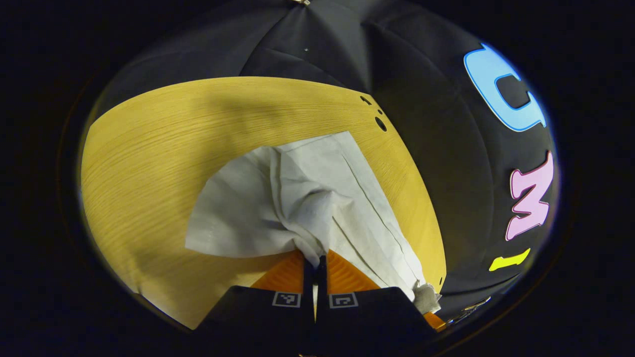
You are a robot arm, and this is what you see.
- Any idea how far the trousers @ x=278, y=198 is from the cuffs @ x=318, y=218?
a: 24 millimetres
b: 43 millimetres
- b: 43 millimetres
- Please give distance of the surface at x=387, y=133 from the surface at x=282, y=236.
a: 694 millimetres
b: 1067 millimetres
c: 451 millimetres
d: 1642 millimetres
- c: 451 millimetres
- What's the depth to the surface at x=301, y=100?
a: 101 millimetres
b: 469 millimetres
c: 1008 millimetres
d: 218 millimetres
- d: 218 millimetres
